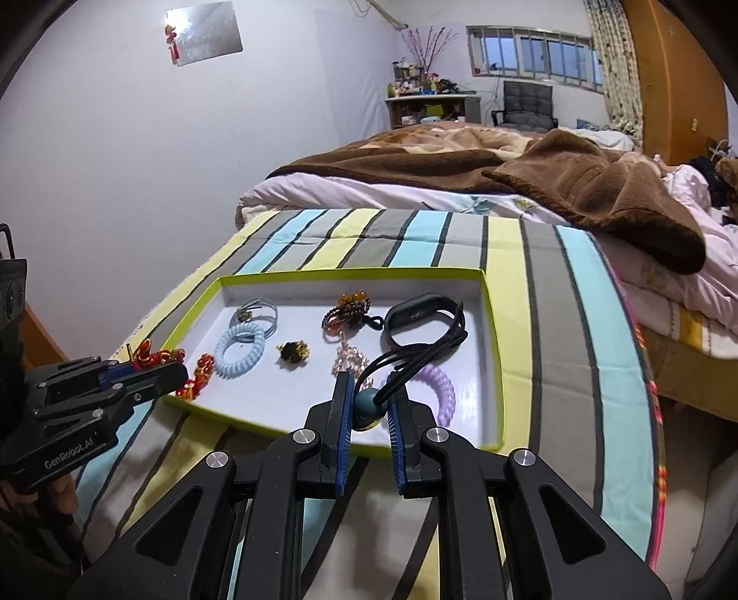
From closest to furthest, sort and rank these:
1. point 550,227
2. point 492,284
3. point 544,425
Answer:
point 544,425
point 492,284
point 550,227

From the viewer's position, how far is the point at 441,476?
0.065m

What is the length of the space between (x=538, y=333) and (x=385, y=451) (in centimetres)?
15.5

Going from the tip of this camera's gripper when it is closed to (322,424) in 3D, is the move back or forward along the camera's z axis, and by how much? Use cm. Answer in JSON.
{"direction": "back", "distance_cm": 4.5}

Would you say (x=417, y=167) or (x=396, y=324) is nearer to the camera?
(x=396, y=324)

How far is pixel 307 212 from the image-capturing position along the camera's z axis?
18.30 inches

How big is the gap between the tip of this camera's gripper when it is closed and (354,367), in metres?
0.077

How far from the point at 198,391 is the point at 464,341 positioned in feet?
0.744

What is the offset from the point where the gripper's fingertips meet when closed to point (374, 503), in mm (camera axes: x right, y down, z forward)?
(3, 73, 6)

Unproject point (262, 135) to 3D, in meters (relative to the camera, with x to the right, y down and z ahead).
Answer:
(-0.569, -0.953, 1.262)

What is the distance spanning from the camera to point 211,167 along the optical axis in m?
1.099

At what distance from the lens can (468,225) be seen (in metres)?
0.343

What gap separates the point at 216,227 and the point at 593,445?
5.006ft

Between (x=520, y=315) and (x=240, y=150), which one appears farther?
(x=240, y=150)

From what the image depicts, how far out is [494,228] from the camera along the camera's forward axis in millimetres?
331

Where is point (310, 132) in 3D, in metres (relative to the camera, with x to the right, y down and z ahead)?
(-0.355, -1.121, 1.514)

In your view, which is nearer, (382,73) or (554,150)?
(554,150)

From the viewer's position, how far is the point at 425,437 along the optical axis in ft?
0.249

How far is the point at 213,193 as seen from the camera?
1.164 m

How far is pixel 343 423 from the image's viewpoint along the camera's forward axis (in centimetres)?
8.5

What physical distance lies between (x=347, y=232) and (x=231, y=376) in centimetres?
23.8

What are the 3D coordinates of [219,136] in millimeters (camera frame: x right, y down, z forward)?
(-722, -851, 1066)

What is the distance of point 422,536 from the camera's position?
4.55 inches

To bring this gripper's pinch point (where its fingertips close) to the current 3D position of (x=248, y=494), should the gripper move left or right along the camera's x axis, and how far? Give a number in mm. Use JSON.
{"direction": "left", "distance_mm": 33}

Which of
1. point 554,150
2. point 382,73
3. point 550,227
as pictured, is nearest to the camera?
point 550,227

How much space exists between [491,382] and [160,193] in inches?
54.41

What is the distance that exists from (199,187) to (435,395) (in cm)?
139.6
